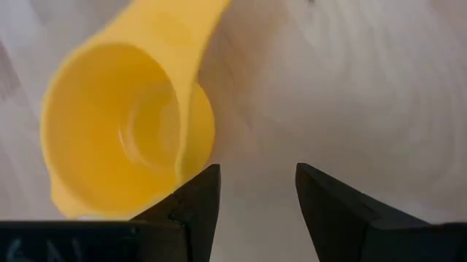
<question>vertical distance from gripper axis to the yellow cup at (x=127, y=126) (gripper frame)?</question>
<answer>Up by 1 cm.</answer>
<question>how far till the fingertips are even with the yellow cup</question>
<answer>4 cm.</answer>
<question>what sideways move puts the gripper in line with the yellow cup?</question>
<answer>Left by 7 cm.</answer>
